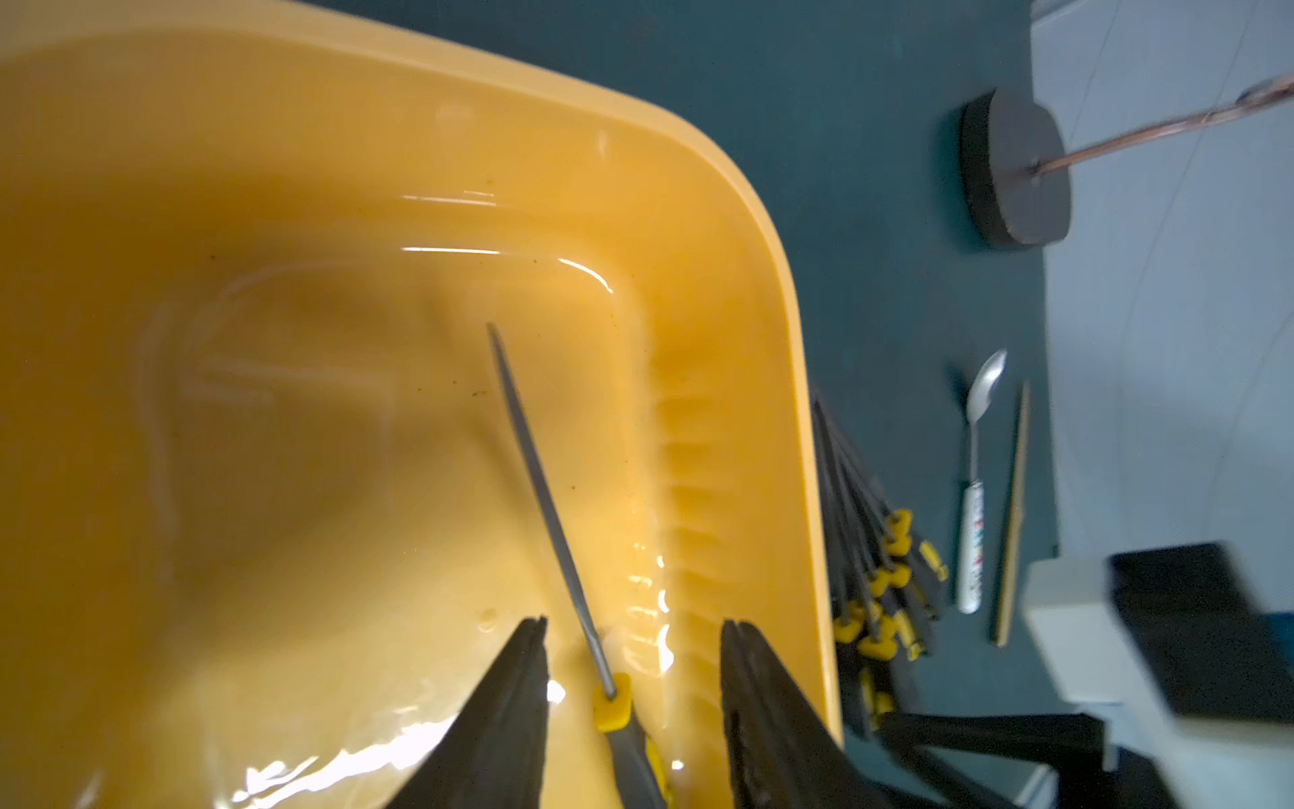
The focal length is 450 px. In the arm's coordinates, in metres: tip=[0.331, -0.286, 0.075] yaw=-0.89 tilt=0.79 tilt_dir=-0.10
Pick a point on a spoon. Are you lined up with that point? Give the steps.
Spoon: at (981, 389)
Where the gripper would land, going straight down: (529, 570)
Offset right in the picture ≈ 0.343 m
Offset up in the picture ≈ 0.066 m
Picture right, in the arm's axes = (cos(yaw), sin(yaw)) = (cos(-0.89), sin(-0.89)) = (0.629, -0.777)
Picture up, in the arm's axes = (-sin(yaw), cos(yaw)) = (0.777, 0.629)
Move = offset right × picture right + offset up × picture up = 0.343 × (0.629, -0.777) + 0.066 × (0.777, 0.629) = (0.267, -0.225) m
New position = tip + move = (0.331, -0.286) + (0.267, -0.225) = (0.598, -0.511) m
Distance to move = √(0.267² + (-0.225)²) = 0.349 m
Lined up (within 0.02 m)? 0.349 ≥ 0.02, so no
